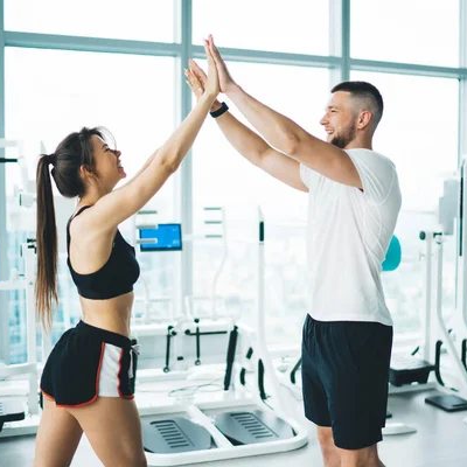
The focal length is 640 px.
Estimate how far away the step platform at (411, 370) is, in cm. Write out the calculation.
Opposite edges: (389, 369), (434, 369)
True size ≈ 32.2 cm
Apparent size = 434 − 389 = 45 px
Distance from the camera = focal length × true size ÷ apparent size = 640 × 32.2 ÷ 45 = 458.0 cm
